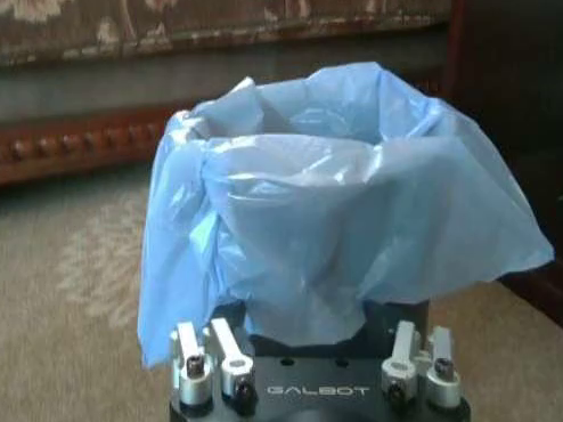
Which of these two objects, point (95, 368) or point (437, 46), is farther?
point (437, 46)

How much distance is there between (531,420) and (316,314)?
0.369m

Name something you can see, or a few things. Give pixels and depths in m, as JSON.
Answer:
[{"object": "garbage bag", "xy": [339, 213], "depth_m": 0.206}]

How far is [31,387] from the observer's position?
18.47 inches

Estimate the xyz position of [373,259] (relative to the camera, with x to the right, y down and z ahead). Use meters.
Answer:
(0.055, 0.022, 0.224)

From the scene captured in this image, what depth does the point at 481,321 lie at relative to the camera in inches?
21.84

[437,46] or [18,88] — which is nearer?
[18,88]

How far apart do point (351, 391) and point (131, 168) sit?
936 mm

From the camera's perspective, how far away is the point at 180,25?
27.36 inches

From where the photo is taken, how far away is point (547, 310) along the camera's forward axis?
557 mm

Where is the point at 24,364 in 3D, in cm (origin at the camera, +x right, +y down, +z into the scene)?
(-33.6, 15.0, 49.6)

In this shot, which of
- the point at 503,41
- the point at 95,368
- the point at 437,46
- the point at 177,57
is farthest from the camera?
the point at 437,46

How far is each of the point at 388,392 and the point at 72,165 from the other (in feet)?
2.545

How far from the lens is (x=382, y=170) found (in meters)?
0.208

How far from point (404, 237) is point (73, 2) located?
63.3 cm

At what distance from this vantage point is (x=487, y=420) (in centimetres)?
43.0

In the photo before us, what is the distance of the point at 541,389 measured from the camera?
0.463 m

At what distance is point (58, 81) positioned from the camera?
703 millimetres
